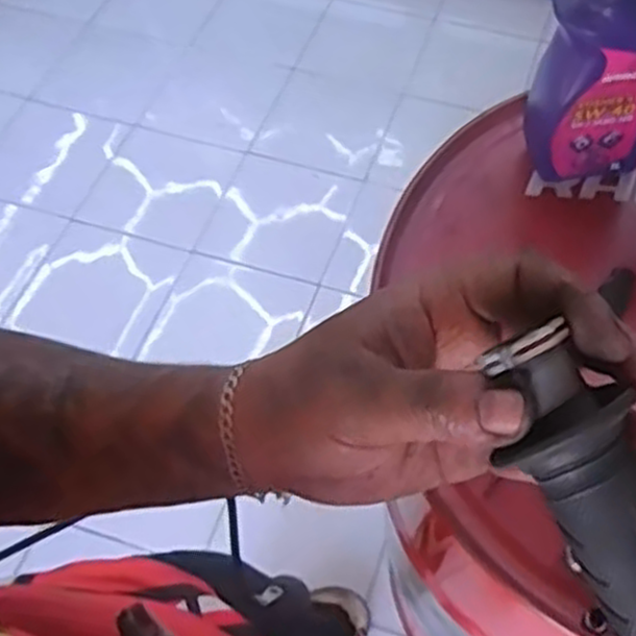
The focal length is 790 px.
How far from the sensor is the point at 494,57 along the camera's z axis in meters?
2.17

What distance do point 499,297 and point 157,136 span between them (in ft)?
6.39

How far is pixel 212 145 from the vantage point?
81.89 inches

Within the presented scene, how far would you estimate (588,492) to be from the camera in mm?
229

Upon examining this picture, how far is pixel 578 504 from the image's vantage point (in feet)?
0.76

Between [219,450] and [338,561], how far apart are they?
1192 mm

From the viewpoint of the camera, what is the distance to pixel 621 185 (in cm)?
73.5

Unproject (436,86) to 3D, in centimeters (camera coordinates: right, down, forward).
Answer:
(35.6, -69.0, 225.3)

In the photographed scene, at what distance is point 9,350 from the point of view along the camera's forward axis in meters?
0.39

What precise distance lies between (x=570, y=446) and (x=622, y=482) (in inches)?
0.81

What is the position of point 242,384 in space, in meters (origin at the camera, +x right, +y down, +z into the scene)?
(-0.026, 0.023, 0.308)

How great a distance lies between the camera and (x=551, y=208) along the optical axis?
74.9 centimetres

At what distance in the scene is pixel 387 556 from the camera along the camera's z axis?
1459 mm

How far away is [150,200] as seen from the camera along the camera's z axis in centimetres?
199.0

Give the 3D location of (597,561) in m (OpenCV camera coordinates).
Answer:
(0.084, 0.071, 0.233)
